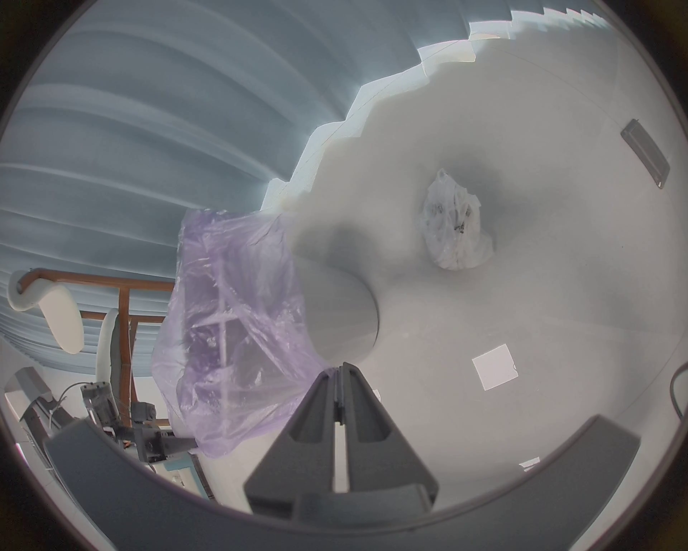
* **farther object (point (433,303) | point (334,119)):** point (334,119)
* **point (226,146) to point (502,373) depth separation (centimeters):** 15.4
* **point (334,119) ↔ point (481,191) distance (centimeters):** 39.2
* **direct distance point (440,227)–point (226,146) (centimeters):** 46.1
* **point (481,191) distance from lens (centimeters):** 21.8
* **point (440,227) distance to camera (centimeters):** 20.4
